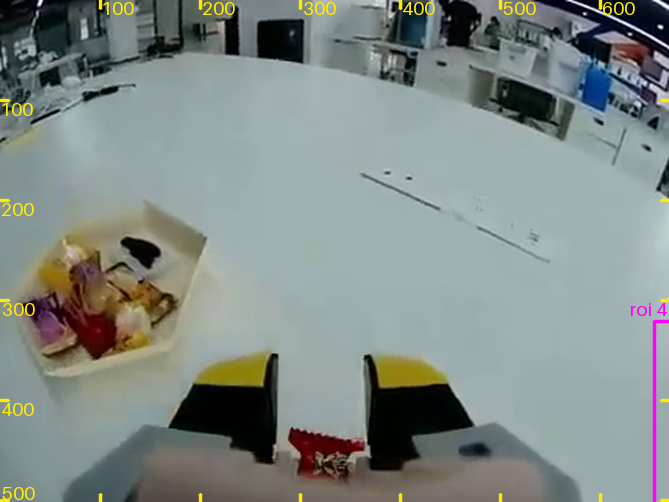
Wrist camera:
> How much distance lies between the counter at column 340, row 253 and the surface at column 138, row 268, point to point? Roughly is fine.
They're about 21 centimetres apart.
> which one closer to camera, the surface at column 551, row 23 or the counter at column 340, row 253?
Going with the counter at column 340, row 253.
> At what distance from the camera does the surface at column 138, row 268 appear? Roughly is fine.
Depth: 28 centimetres.
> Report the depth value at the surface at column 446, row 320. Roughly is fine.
It's roughly 27 centimetres from the lens.
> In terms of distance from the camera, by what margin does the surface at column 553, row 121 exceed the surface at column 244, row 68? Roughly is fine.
by 129 centimetres
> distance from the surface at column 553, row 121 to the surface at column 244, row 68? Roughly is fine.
It comes to 276 centimetres.
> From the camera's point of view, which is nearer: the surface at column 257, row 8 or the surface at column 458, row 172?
It looks like the surface at column 458, row 172 is nearer.
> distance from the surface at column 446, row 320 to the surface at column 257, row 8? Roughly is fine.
334 centimetres
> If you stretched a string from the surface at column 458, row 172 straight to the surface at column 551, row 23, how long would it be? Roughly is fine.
approx 687 centimetres
